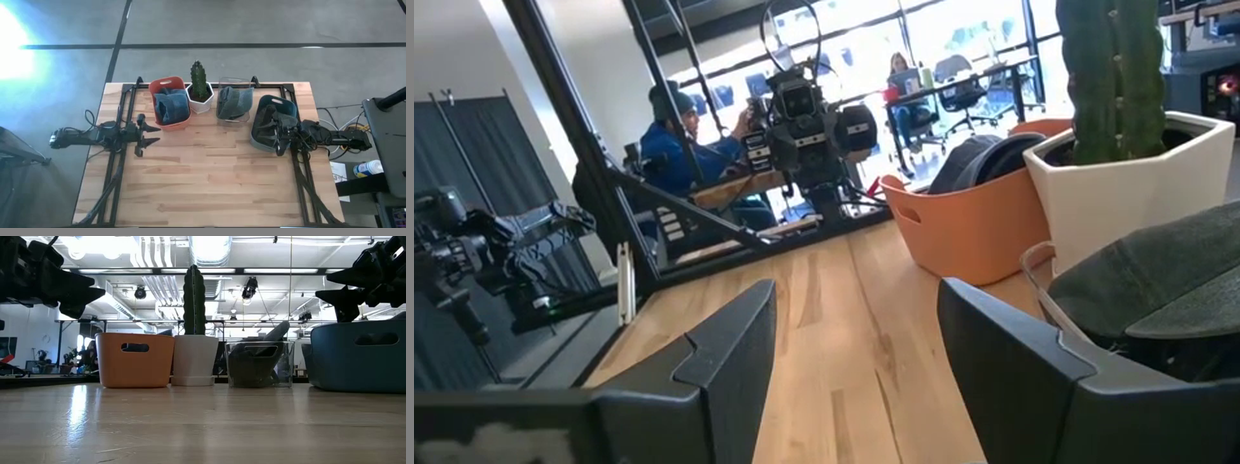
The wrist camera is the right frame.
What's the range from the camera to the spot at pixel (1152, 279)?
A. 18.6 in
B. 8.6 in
B. 8.6 in
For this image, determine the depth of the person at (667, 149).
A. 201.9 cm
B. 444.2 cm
A. 201.9 cm
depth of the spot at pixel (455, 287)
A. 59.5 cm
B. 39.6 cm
A. 59.5 cm
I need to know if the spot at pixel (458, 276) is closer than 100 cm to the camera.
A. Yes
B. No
A. Yes
